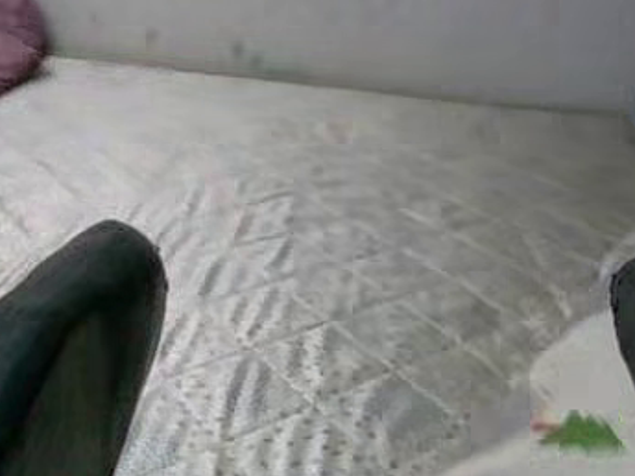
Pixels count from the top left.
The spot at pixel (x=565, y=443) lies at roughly 47.4 cm from the camera.
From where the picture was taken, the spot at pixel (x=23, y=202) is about 97.6 cm away.
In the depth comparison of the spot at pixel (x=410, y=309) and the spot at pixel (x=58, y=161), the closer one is the spot at pixel (x=410, y=309).
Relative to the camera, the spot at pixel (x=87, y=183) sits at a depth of 103.9 cm.
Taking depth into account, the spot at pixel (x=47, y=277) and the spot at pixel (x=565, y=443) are 45.4 cm apart.
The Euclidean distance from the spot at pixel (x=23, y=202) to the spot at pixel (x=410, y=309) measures 52.2 cm.
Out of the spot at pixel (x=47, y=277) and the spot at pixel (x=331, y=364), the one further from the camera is the spot at pixel (x=331, y=364).
